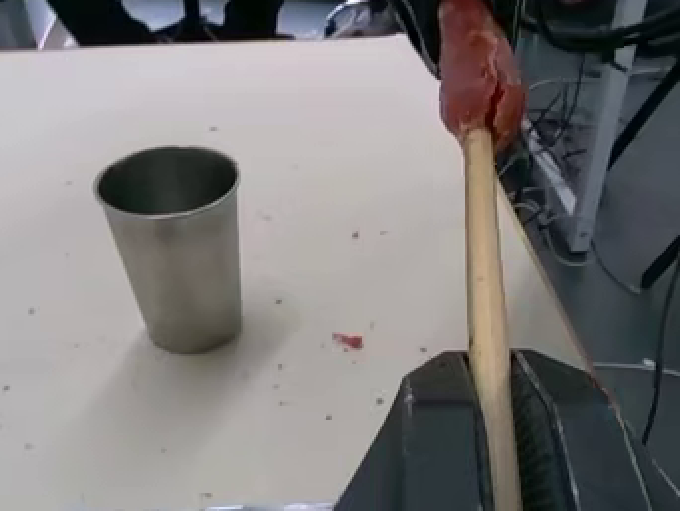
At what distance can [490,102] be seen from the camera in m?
0.133

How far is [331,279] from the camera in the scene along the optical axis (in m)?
0.428

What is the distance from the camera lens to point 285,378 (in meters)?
0.368

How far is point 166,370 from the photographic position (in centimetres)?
37.6

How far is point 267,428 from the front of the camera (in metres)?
0.342

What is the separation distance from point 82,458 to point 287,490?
0.089 meters

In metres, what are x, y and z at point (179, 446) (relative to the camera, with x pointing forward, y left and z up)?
(0.336, 0.068, -0.081)

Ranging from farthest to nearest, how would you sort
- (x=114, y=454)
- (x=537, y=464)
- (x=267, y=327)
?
(x=267, y=327), (x=114, y=454), (x=537, y=464)

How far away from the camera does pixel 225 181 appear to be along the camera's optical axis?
37.4cm

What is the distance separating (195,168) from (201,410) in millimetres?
114

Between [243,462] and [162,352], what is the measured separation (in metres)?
0.084

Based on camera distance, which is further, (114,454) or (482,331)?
(114,454)

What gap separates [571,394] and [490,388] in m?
0.013

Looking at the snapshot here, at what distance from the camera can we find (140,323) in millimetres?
405

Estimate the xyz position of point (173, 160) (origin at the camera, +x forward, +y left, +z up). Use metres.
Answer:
(0.385, 0.077, 0.044)

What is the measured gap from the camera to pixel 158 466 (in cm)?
32.6

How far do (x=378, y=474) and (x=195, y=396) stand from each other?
302 mm

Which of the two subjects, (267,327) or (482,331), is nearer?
(482,331)

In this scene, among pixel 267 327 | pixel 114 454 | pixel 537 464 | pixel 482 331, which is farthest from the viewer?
pixel 267 327

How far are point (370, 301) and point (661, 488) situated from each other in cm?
34.6

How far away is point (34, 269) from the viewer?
0.444 m

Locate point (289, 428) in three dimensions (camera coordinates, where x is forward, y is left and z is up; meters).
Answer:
(0.341, 0.022, -0.075)
